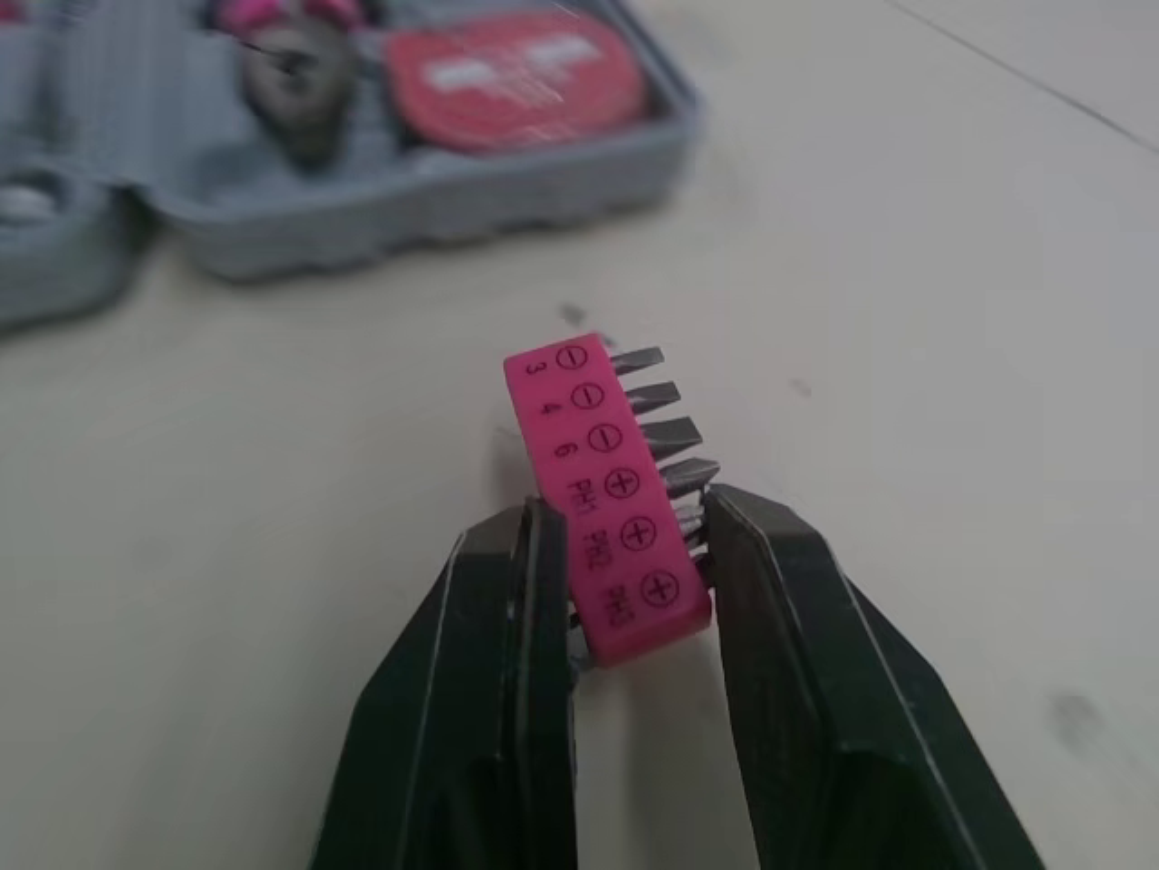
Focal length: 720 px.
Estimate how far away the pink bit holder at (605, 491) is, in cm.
10.3
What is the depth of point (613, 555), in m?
0.093
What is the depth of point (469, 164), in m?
0.148
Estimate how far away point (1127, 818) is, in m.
0.093
